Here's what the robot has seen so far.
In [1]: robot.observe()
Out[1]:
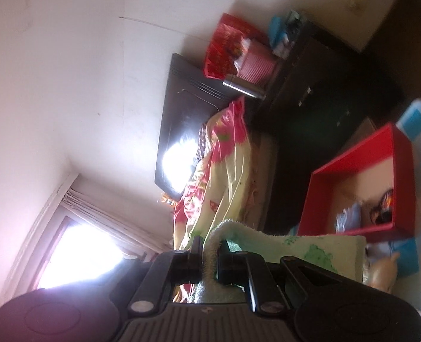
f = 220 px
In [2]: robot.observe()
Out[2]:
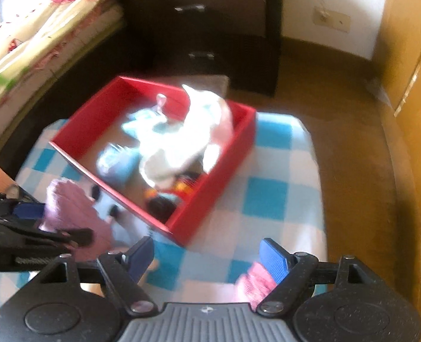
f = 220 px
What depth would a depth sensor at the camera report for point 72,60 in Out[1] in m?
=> Somewhere near 1.45 metres.
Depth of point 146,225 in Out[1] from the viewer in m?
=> Looks like 3.06 metres.
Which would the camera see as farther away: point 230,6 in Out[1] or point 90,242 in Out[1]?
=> Point 90,242 in Out[1] is deeper.
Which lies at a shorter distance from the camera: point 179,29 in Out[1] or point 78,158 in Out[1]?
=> Point 179,29 in Out[1] is closer to the camera.
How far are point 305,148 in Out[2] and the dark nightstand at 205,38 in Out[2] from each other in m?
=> They're about 0.54 metres apart.
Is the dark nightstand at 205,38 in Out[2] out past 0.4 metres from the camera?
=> yes
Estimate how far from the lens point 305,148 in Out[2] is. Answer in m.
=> I'd estimate 0.31 metres.
